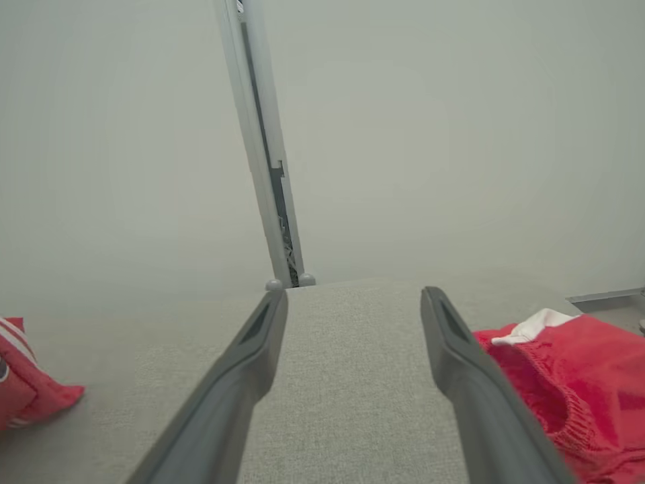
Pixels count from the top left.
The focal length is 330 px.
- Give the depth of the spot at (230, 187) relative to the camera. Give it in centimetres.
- 70.5 centimetres
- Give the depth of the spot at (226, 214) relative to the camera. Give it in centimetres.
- 72.4 centimetres
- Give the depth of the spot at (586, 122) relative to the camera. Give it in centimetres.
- 67.0 centimetres
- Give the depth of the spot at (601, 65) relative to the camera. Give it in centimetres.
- 63.0 centimetres
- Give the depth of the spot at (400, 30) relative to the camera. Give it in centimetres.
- 61.3 centimetres
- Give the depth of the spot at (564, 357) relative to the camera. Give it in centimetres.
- 23.0 centimetres
